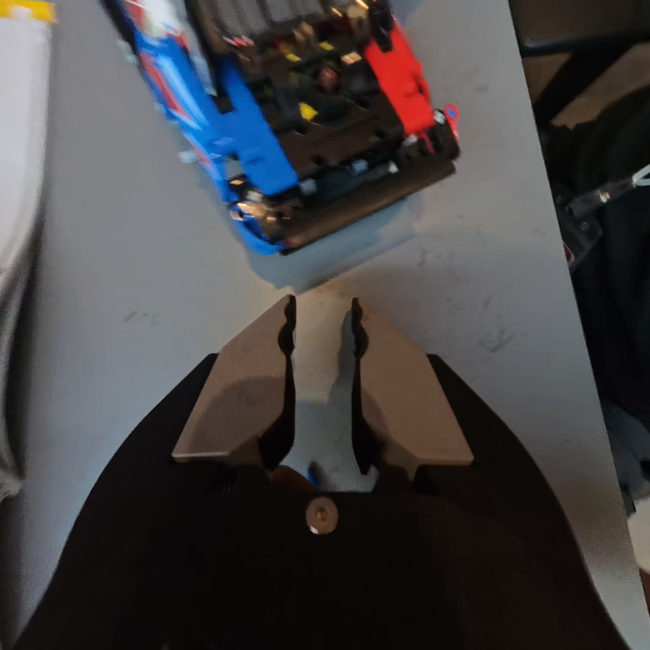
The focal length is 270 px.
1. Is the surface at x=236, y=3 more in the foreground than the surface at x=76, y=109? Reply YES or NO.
YES
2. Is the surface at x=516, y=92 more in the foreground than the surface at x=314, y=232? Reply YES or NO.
NO
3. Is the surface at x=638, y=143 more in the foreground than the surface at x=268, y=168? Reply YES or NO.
NO
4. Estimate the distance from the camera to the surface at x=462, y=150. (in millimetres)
185
